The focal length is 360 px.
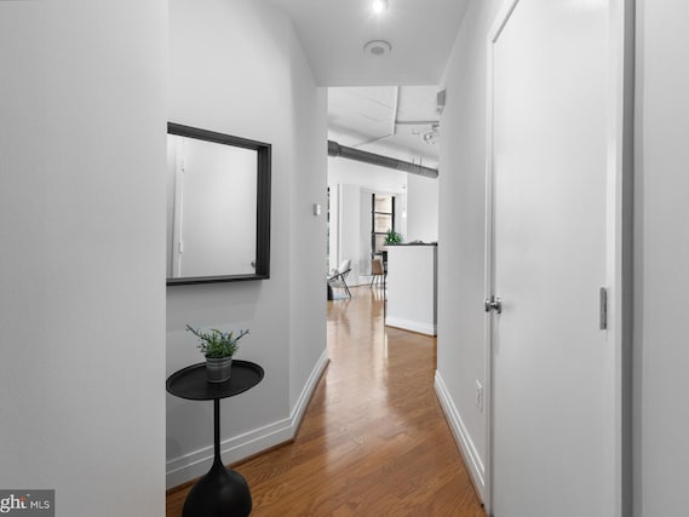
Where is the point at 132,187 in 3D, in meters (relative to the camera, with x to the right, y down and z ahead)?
(-0.50, -0.17, 0.89)

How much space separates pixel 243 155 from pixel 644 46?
5.64 ft

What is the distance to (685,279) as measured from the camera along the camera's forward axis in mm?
557

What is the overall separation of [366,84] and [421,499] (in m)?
2.95

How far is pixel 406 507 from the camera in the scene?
1583 mm

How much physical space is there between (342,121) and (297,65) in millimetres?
3789

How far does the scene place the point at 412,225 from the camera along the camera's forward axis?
9607mm

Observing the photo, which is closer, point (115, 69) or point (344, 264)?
point (115, 69)

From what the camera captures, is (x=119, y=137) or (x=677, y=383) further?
(x=119, y=137)

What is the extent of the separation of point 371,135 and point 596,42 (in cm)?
620

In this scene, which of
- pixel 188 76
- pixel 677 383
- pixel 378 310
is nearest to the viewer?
pixel 677 383

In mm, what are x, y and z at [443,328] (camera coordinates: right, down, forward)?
(769, 541, 2774)

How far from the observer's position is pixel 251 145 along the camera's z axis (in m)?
1.97

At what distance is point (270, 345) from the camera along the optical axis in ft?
6.86

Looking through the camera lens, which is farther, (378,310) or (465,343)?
(378,310)

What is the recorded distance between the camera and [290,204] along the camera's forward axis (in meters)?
2.21

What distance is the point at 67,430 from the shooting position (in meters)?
0.68

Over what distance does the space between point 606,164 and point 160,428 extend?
1.28 metres

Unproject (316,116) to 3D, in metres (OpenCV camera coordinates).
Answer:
(-0.22, -1.16, 2.99)

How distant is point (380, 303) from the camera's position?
7.29m

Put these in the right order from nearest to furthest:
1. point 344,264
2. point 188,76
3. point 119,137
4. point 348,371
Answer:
point 119,137 < point 188,76 < point 348,371 < point 344,264

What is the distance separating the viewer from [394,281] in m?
5.16

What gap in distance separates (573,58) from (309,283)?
223cm
